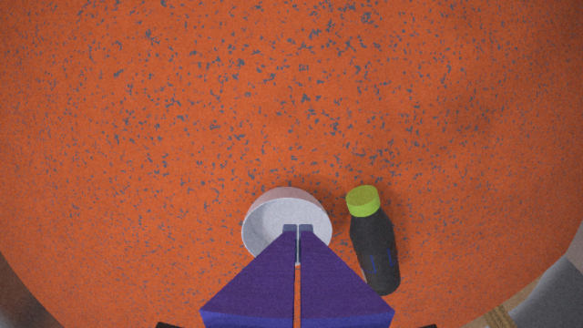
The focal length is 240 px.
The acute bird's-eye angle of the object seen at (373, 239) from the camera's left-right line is 68°.
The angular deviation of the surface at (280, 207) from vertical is 90°.
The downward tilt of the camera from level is 67°.
